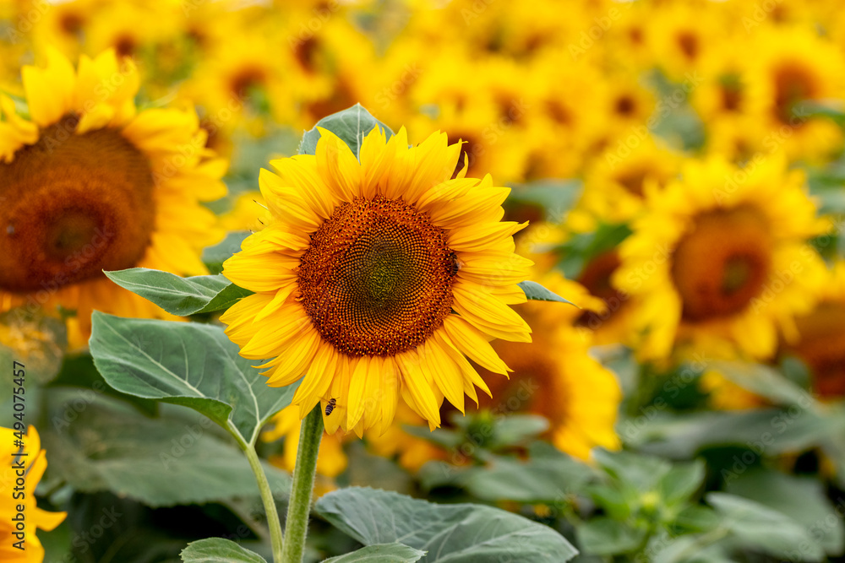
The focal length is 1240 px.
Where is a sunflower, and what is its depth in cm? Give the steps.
Position in the image: (378, 279)
Edges: (294, 401), (459, 148)
Size in the image = sqrt((459 - 294)^2 + (401 - 148)^2) = 302 px
Actual size ≈ 18.3 cm
Distance from the camera = focal length * actual size / size in the image = 1240 * 18.3 / 302 = 75.1 cm
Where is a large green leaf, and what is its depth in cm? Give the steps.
Position in the image: (146, 452)
Edges: (41, 430), (288, 486)
Size in the image = sqrt((288 - 41)^2 + (486 - 430)^2) = 253 px
Actual size ≈ 20.3 cm
Distance from the camera = focal length * actual size / size in the image = 1240 * 20.3 / 253 = 99.5 cm
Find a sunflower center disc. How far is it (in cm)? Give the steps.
Position in the image: (376, 278)
Edges: (354, 354), (400, 202)
Size in the image = sqrt((400 - 354)^2 + (354 - 202)^2) = 159 px
Actual size ≈ 9.8 cm
Distance from the camera = focal length * actual size / size in the image = 1240 * 9.8 / 159 = 76.4 cm
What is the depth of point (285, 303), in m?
0.741
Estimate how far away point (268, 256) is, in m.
0.727
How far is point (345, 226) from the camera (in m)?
0.755
